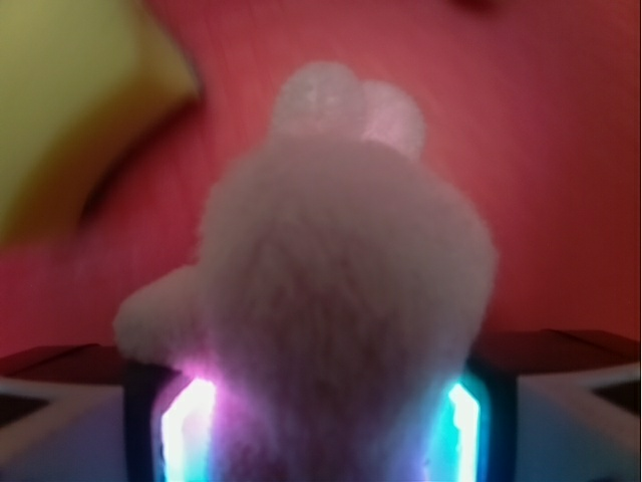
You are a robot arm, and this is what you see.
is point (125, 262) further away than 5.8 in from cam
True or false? false
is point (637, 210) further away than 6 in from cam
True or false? false
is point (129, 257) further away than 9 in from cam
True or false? false
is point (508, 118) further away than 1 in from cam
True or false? true
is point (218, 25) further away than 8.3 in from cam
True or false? false
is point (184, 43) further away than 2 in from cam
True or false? true
